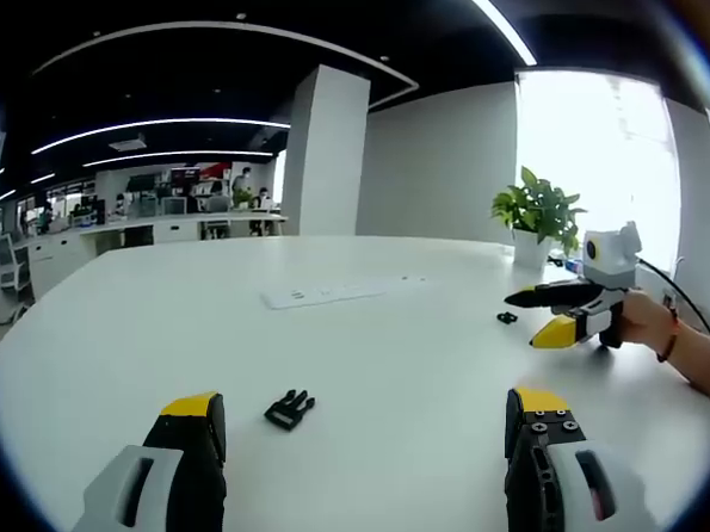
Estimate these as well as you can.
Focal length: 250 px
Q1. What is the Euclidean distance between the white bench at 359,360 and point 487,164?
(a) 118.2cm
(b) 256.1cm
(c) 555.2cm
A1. (b) 256.1cm

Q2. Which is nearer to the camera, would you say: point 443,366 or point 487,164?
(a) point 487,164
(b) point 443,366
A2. (b) point 443,366

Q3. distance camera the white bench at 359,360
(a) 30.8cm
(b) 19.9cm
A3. (b) 19.9cm

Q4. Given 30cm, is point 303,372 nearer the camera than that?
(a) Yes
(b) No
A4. (a) Yes

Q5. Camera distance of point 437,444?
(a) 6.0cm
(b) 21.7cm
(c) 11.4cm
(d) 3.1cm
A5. (c) 11.4cm

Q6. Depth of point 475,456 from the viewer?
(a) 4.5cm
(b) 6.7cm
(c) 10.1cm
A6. (c) 10.1cm

